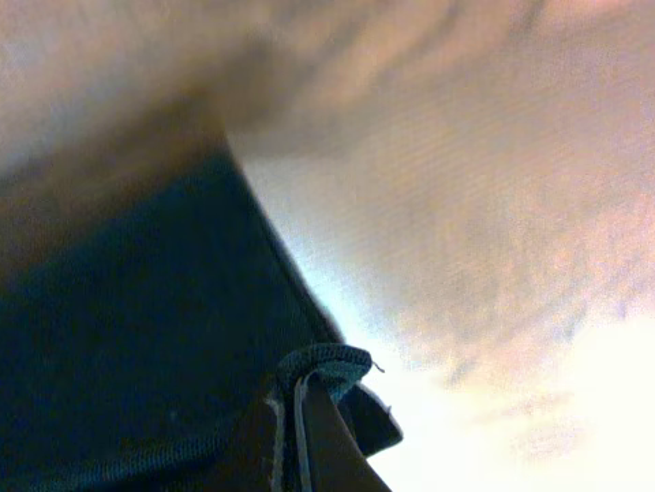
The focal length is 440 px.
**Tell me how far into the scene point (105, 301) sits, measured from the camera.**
20.0 cm

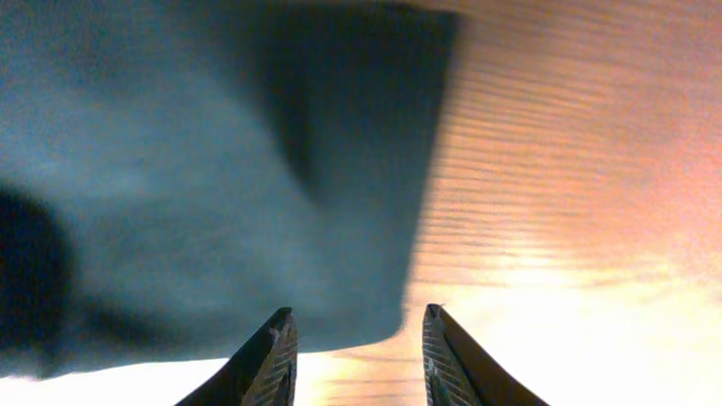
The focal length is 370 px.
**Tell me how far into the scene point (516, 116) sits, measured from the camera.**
16.0 cm

